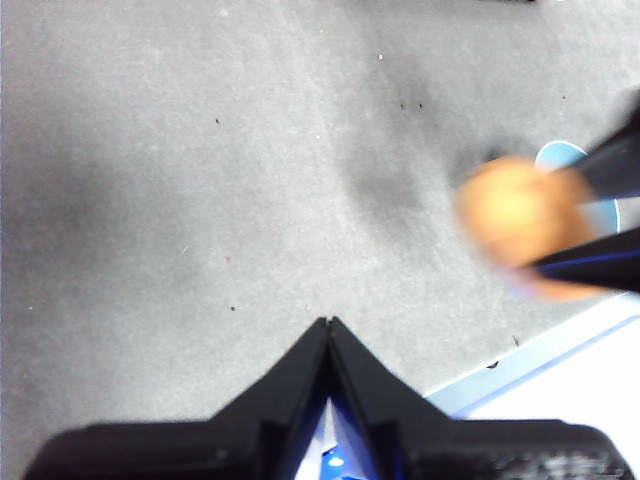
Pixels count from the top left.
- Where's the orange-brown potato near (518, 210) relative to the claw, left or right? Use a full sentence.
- The orange-brown potato near (518, 210) is positioned to the gripper's right.
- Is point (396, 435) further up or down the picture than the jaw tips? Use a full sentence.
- In the picture, point (396, 435) appears further down.
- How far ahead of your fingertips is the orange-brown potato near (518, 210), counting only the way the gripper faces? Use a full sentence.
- In the gripper's forward direction, the gap from the tips to the orange-brown potato near (518, 210) measures 4.3 inches.
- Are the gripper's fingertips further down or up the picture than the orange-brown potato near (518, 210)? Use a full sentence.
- In the picture, the gripper's fingertips appear further down.
